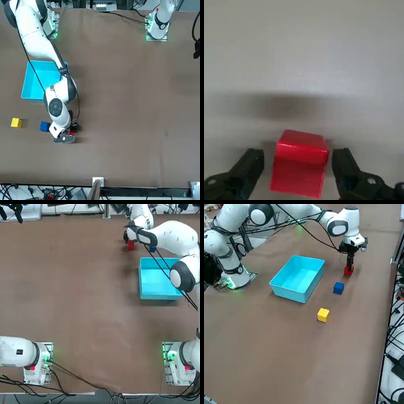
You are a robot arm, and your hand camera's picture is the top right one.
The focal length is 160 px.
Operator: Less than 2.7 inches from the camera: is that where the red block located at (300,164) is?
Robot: no
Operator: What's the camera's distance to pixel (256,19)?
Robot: 18.7 centimeters
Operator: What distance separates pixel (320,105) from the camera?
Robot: 19.1 centimeters
